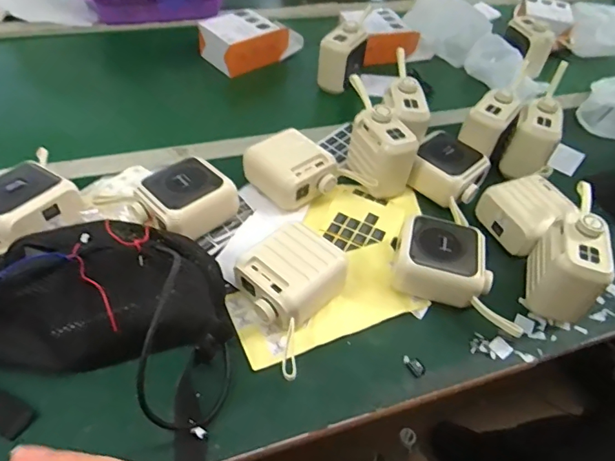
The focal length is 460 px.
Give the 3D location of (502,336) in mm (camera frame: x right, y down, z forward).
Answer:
(206, 112, 481)

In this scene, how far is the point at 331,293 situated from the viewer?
1.576 ft

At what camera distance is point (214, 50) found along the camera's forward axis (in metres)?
0.790

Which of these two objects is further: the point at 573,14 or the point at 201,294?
the point at 573,14

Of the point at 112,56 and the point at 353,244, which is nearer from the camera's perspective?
the point at 353,244

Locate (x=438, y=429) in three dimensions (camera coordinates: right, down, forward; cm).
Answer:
(32.0, 48.4, 111.6)

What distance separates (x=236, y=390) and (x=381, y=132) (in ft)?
1.127

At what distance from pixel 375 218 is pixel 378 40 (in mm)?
420

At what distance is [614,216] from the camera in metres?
0.634

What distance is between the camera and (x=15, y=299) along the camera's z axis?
1.323ft

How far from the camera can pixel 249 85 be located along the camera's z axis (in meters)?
0.871

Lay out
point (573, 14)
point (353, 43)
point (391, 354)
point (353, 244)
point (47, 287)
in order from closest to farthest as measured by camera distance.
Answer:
point (47, 287) < point (391, 354) < point (353, 244) < point (353, 43) < point (573, 14)

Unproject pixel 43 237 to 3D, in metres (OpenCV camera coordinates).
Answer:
(-0.236, 0.006, 0.409)

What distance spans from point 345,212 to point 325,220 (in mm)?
29

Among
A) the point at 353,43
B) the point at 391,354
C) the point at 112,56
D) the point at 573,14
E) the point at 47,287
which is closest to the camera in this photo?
the point at 47,287

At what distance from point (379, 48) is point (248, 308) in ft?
1.915

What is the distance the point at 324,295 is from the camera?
472mm

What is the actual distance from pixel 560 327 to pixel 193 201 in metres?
0.420

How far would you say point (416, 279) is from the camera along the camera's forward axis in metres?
0.478

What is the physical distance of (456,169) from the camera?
0.579 m

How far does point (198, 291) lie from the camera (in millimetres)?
432

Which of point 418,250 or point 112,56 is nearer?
point 418,250

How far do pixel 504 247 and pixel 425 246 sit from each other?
13.0 cm
